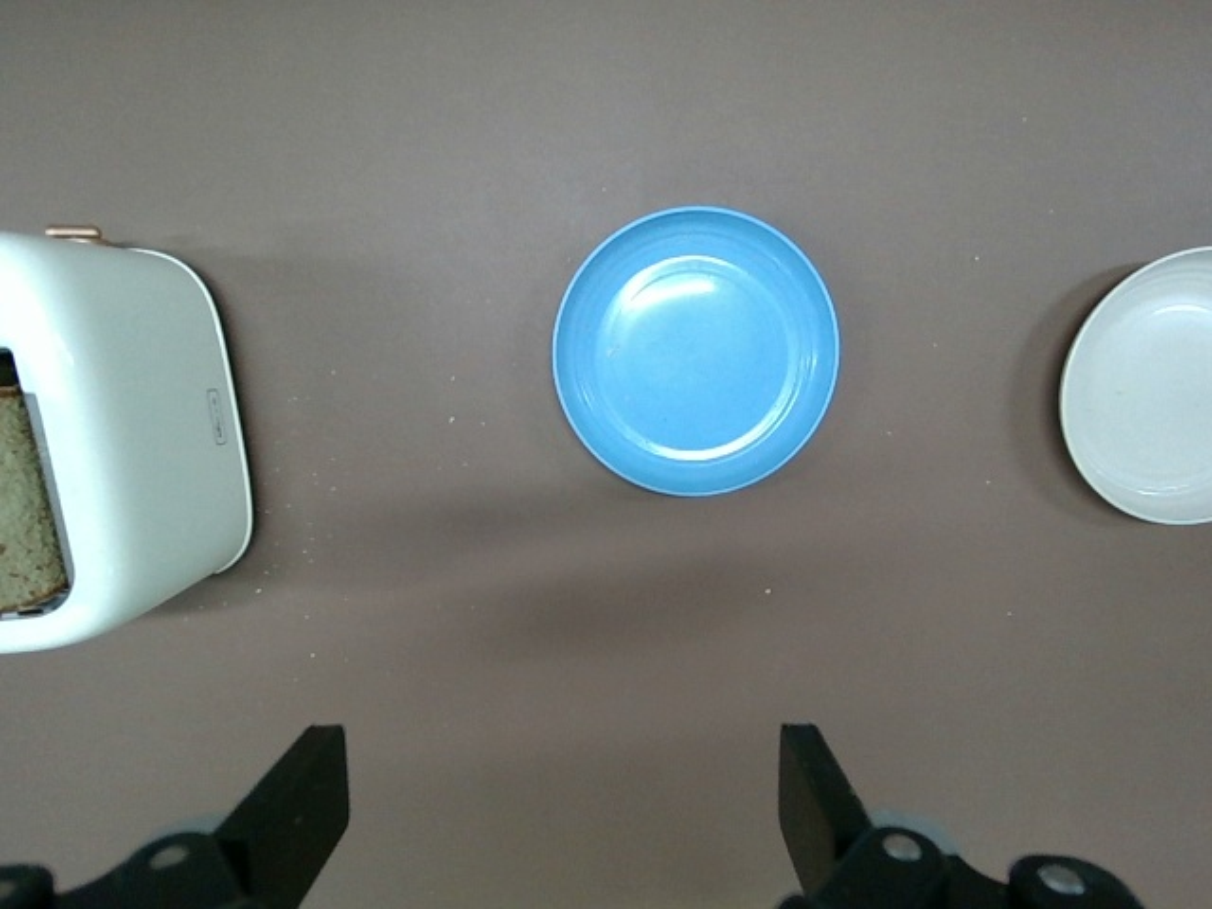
more distant of the toaster located at column 112, row 444 / the blue plate located at column 697, row 349: the blue plate
estimated width of the blue plate located at column 697, row 349: 0.199 m
